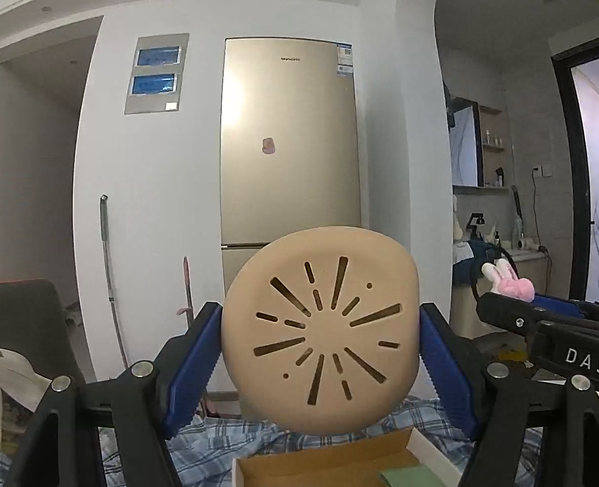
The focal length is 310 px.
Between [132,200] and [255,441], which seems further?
[132,200]

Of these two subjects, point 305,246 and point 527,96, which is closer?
point 305,246

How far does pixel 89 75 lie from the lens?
1.34m

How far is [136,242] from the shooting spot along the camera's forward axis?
4.884ft

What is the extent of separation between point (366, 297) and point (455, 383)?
4.0 centimetres

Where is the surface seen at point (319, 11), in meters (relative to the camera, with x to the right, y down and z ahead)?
(0.105, -1.460, 1.560)

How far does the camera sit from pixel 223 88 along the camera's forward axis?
102.9 centimetres

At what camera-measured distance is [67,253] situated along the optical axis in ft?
8.93

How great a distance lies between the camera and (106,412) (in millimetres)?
58

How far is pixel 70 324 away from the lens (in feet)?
8.04

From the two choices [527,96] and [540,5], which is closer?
[540,5]

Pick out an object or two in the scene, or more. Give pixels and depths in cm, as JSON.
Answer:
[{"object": "bunny", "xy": [508, 282], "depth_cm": 16.3}, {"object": "open cardboard box", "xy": [320, 460], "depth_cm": 32.5}, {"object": "gold refrigerator", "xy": [289, 135], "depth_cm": 108.6}]

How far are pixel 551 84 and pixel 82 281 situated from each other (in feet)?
10.54

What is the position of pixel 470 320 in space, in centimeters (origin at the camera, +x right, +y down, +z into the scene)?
(86.3, 40.7, 138.1)

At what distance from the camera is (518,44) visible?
147.3cm

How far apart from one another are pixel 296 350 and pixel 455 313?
5.232ft

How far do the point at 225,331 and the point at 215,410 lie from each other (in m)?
1.67

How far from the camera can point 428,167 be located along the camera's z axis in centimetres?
128.0
